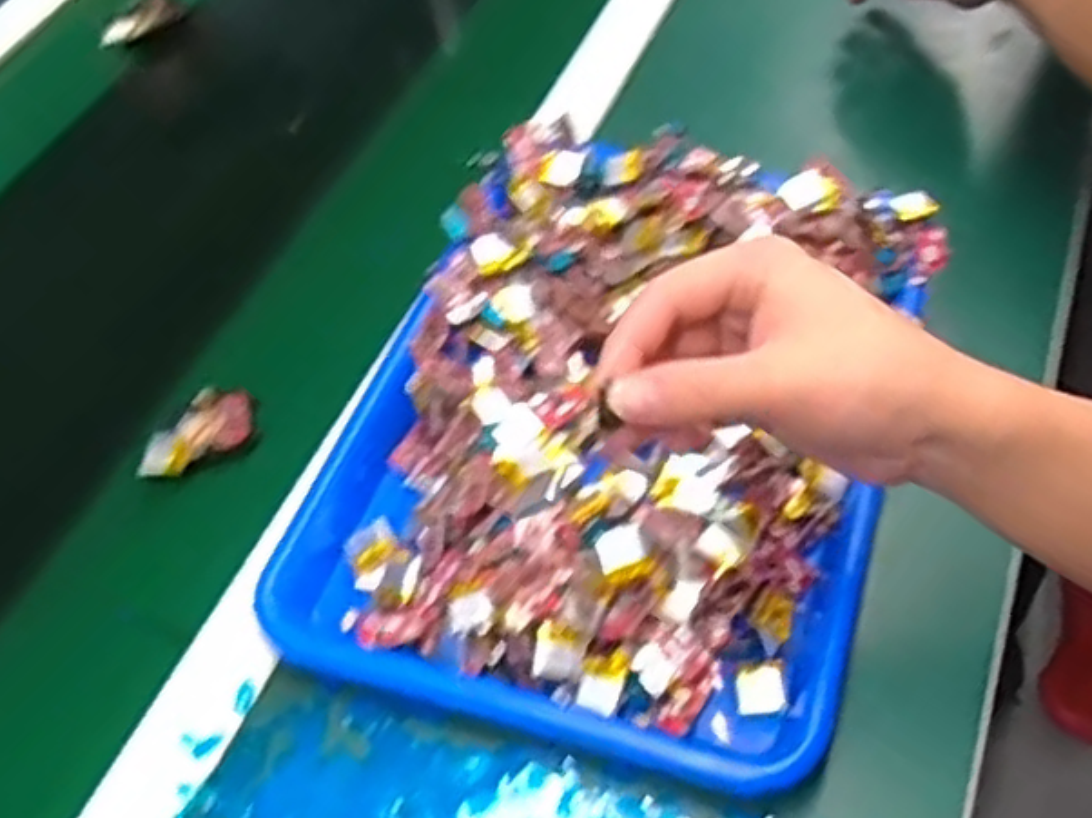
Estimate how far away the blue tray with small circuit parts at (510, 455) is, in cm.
52.8
